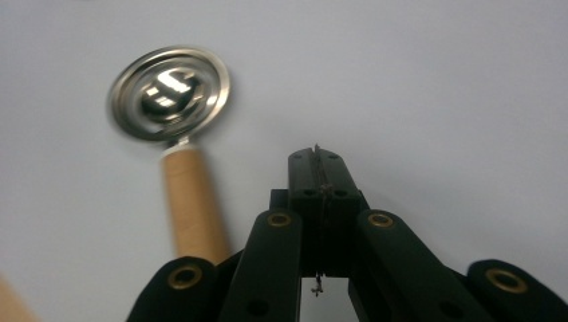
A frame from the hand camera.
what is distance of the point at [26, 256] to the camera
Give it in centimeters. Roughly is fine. 16 centimeters
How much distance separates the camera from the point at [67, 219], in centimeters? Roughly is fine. 16 centimeters
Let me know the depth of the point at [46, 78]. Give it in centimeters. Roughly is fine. 21 centimeters
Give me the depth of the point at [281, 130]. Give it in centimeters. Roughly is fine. 17 centimeters
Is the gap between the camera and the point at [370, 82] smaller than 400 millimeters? yes
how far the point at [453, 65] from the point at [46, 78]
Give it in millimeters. 285 millimeters
